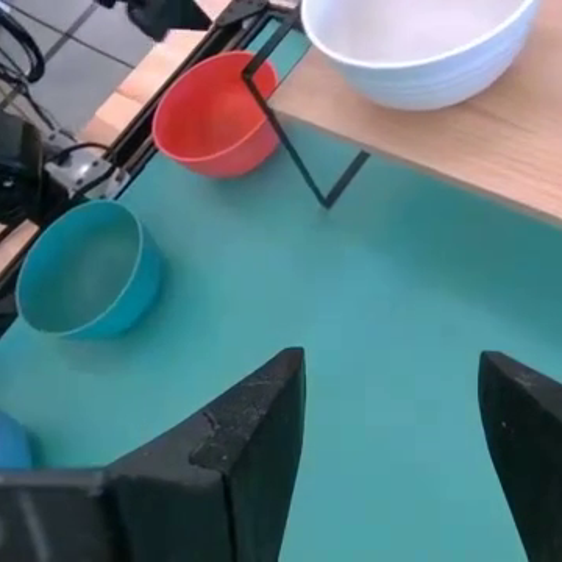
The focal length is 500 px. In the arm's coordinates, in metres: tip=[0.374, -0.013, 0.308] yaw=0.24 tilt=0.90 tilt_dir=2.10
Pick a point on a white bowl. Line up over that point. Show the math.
White bowl: at (450, 56)
Going straight down, the gripper lands at: (504, 497)
Offset right in the picture ≈ 0.018 m (measured parallel to the ground, though from here the point appears left of the landing spot)
Offset up in the picture ≈ 0.201 m
Picture right, in the arm's axes = (cos(yaw), sin(yaw)) = (cos(0.24), sin(0.24)) = (0.971, 0.238)
Picture up, in the arm's axes = (-sin(yaw), cos(yaw)) = (-0.238, 0.971)
Move = offset right · picture right + offset up · picture up = 0.018 · (0.971, 0.238) + 0.201 · (-0.238, 0.971) = (-0.030, 0.199) m
Goal = tip + move = (0.374, -0.013) + (-0.030, 0.199) = (0.344, 0.186) m
Length of the move = √((-0.030)² + 0.199²) = 0.201 m
Lined up before moving (within 0.02 m)? 0.201 ≥ 0.02, so no
